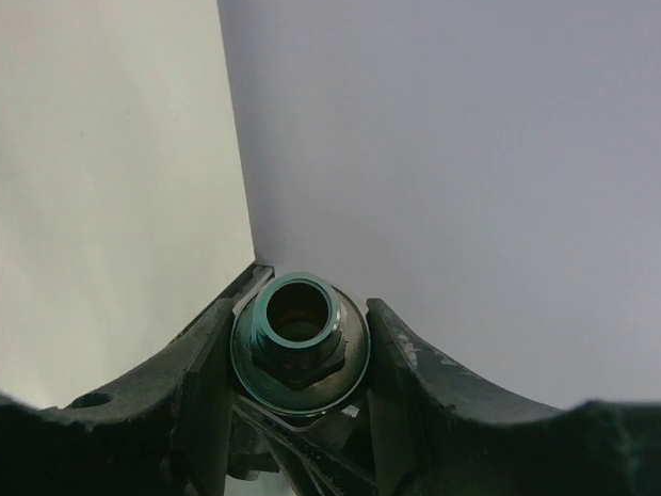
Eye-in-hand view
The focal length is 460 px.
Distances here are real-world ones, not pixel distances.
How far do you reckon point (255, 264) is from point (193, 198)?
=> They're about 0.255 metres apart.
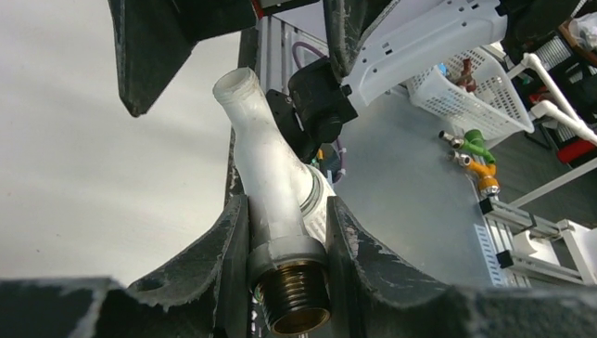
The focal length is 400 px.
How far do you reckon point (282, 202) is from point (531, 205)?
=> They're about 2.763 metres apart.
